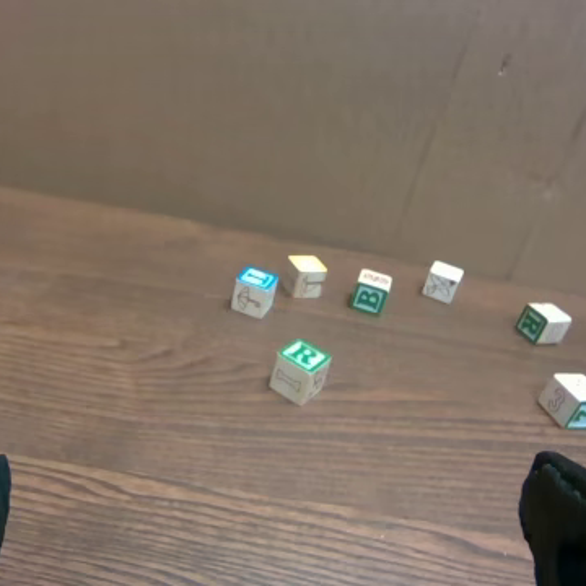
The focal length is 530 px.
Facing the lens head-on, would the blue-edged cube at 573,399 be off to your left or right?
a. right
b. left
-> b. left
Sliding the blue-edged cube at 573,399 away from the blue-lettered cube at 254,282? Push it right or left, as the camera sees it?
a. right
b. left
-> a. right
